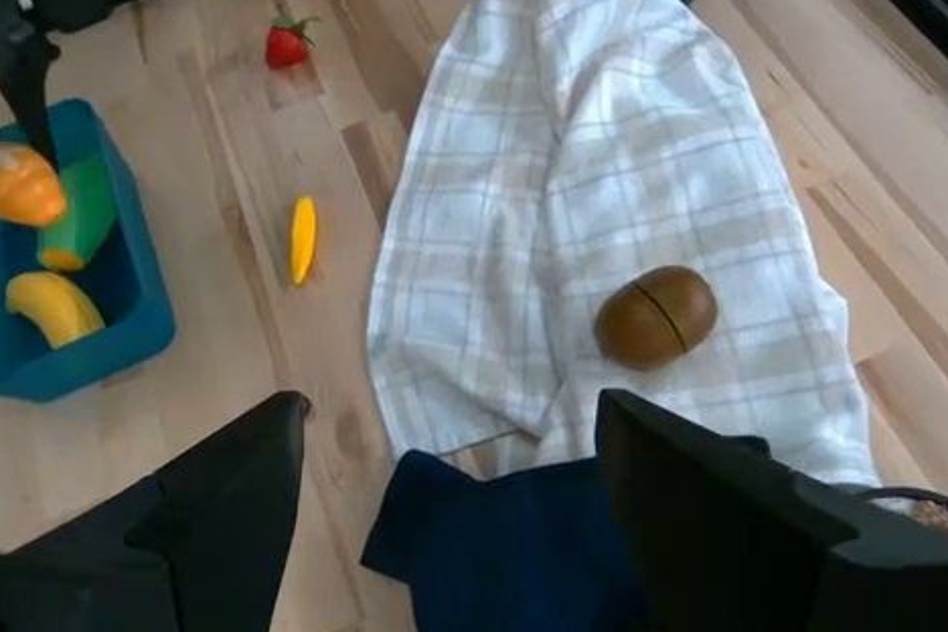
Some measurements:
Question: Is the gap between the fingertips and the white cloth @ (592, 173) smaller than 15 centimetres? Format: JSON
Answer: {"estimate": false}

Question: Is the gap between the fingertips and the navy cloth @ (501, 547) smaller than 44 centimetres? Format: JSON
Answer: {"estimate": true}

